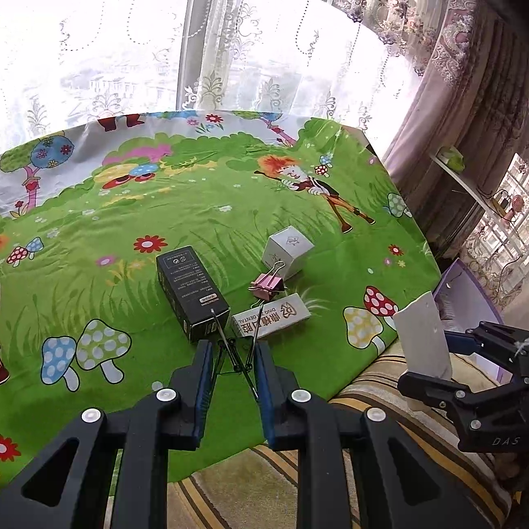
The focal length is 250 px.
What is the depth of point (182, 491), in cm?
12.6
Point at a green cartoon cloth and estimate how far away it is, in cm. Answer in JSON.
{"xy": [51, 318], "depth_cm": 21.8}
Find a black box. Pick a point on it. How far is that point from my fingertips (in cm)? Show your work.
Where the fingertips would meet: at (230, 346), depth ≈ 13.1 cm
Black box: at (191, 291), depth ≈ 22.1 cm
Ahead = object depth − fingertip depth = 22.1 − 13.1 = 9.0 cm
Right of the fingertips ≈ -3.5 cm
Down from the fingertips ≈ -2.6 cm
Straight-line distance = √(ahead² + right² + down²) = √(9.0² + (-3.5)² + (-2.6)²) = 10.0 cm
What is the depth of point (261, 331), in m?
0.233
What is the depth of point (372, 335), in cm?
26.4
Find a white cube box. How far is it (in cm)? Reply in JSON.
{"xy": [288, 245], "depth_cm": 27.2}
